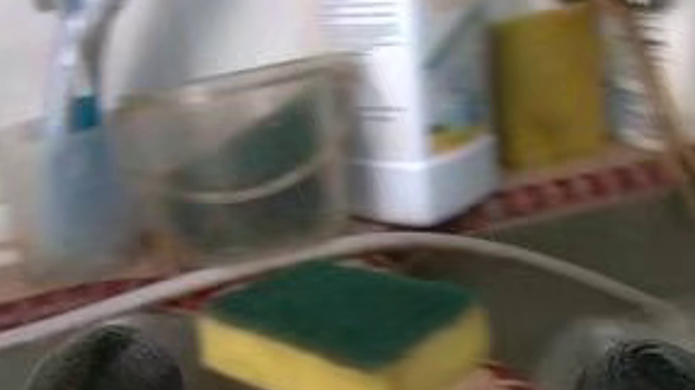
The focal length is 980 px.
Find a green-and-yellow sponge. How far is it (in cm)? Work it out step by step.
Pixel: (347, 342)
Endpoints: (200, 315), (474, 367)
Size in the image = sqrt((474 - 200)**2 + (367 - 315)**2) = 279 px
True size ~ 11.1 cm
Distance from the camera = focal length * true size / size in the image = 980 * 11.1 / 279 = 39.0 cm
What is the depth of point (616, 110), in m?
0.62
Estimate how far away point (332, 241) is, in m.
0.50
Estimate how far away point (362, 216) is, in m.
0.55
